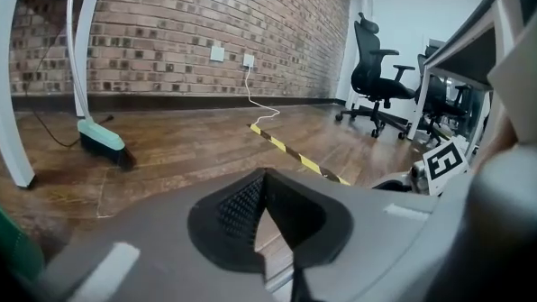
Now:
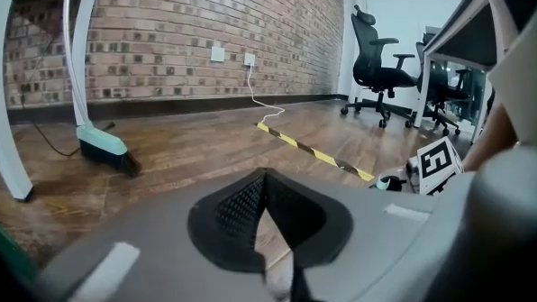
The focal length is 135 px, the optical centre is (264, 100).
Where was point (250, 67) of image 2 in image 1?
[249, 67]
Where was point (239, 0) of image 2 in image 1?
[242, 0]
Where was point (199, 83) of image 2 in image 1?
[197, 81]
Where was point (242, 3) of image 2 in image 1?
[245, 3]
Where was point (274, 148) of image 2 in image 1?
[263, 151]
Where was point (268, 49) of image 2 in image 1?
[268, 50]
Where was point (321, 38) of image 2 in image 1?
[323, 42]
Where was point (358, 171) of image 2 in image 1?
[340, 181]
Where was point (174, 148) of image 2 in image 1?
[168, 144]
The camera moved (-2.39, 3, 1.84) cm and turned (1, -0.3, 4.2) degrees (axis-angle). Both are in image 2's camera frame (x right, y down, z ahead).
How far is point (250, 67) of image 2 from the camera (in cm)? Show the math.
Match in image 1: (249, 67)
Lens distortion: small
Without the rotation = (249, 67) rotated by (-1, 0.3, -4.2) degrees = (247, 71)
Shift in y = 71 - 67 = 4 px, too small to triangulate
Estimated depth ≈ 102.9 cm
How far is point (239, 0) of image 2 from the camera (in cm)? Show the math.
Match in image 1: (242, 0)
Lens distortion: too large to triangulate
Estimated depth ≈ 83.8 cm
